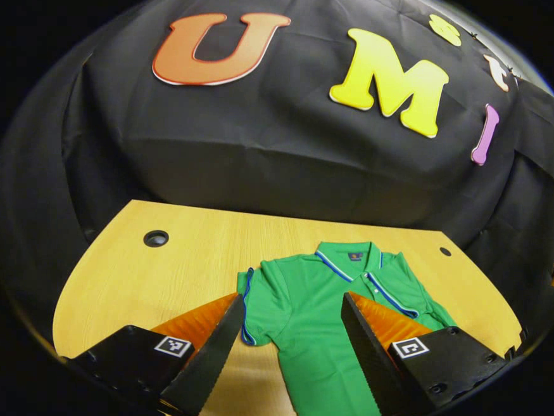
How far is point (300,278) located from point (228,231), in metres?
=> 0.190 m
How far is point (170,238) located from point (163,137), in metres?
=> 0.253 m
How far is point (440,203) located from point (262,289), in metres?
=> 0.663 m
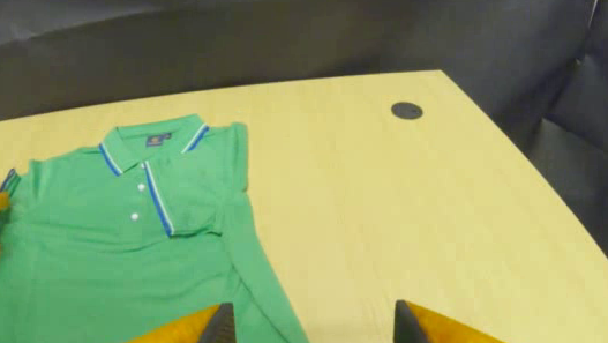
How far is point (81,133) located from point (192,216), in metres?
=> 0.342 m
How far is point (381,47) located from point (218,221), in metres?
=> 0.481 m
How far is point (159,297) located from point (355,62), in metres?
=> 0.573 m
